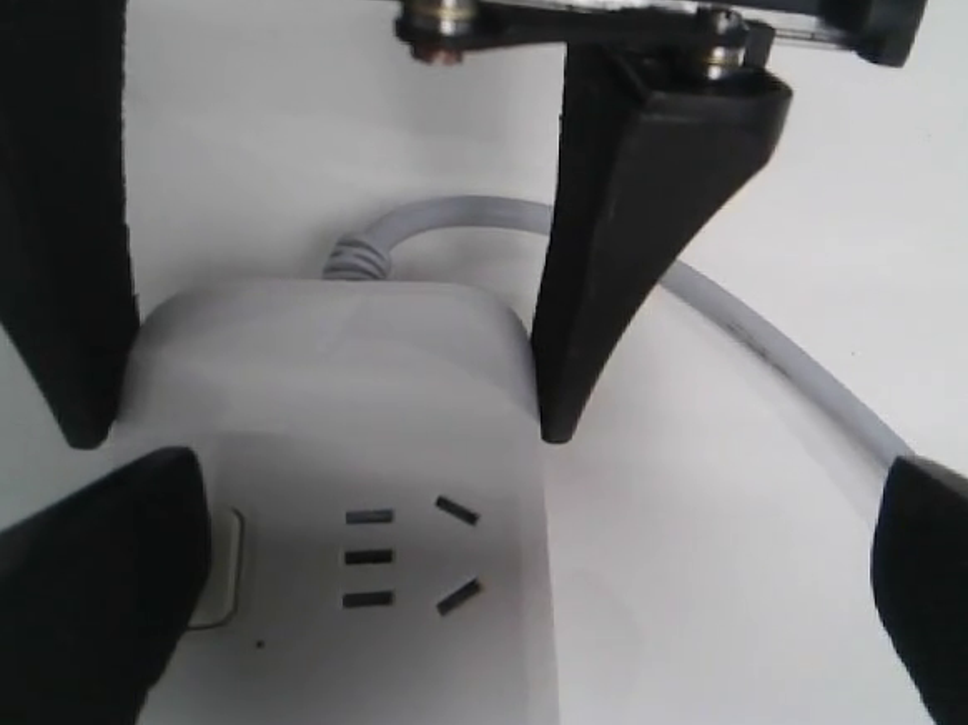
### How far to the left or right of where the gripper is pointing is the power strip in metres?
Left: 0.031 metres

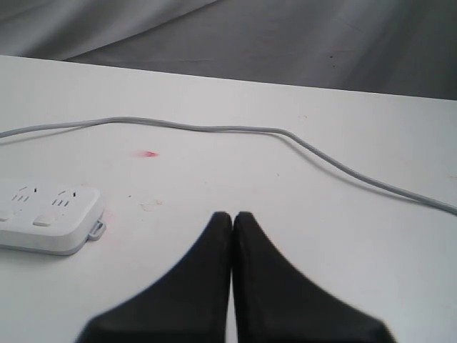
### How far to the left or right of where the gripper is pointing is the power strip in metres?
Left: 0.168 metres

